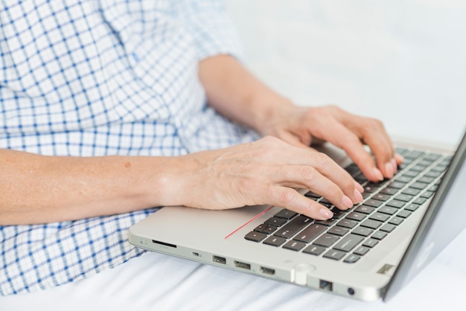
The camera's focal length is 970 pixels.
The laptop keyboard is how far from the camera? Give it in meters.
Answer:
1.20 metres
